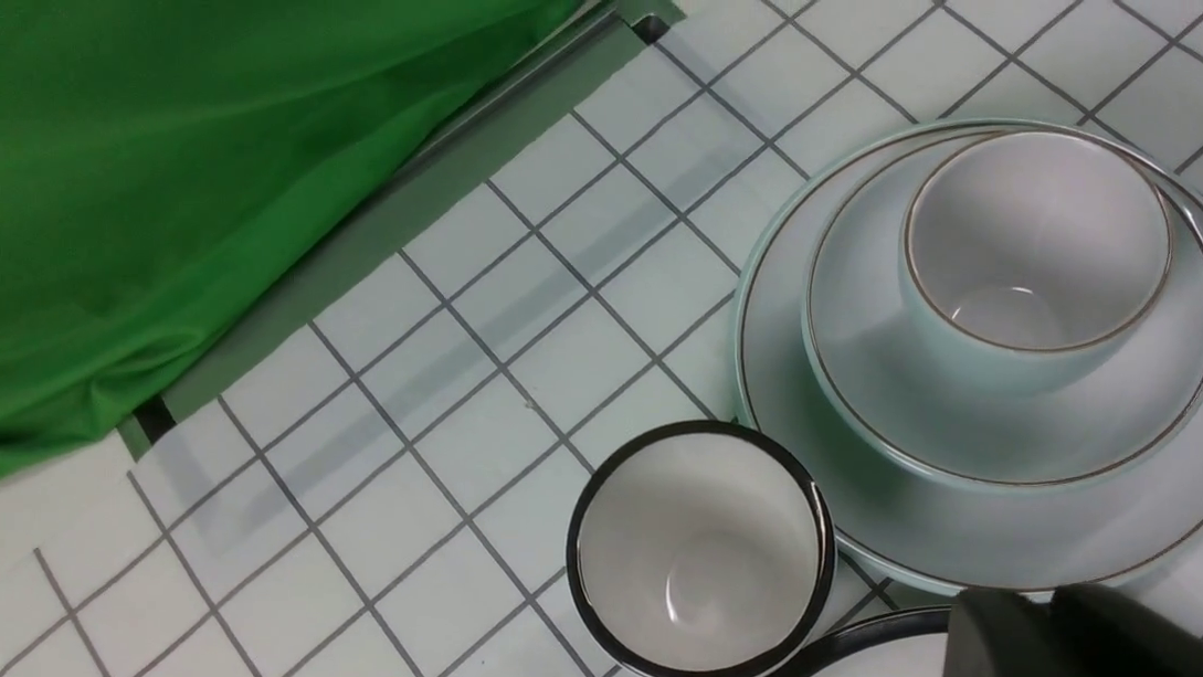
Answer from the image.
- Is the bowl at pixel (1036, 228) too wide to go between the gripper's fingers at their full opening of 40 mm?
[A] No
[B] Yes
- [B] Yes
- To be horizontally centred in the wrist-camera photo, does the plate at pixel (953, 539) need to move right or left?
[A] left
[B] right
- [A] left
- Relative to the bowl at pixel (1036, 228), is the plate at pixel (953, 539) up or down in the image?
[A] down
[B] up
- [A] down
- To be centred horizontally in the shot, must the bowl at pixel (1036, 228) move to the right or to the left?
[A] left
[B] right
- [A] left
